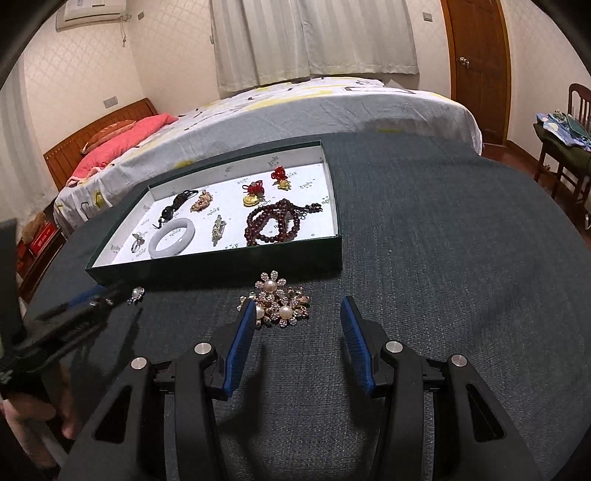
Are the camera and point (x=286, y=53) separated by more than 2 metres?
No.
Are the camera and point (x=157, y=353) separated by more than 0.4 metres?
No.
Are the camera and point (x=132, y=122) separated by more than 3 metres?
No.
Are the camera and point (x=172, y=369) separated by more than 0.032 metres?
Yes.
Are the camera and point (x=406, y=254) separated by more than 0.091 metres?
Yes.
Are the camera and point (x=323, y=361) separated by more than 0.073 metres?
Yes.
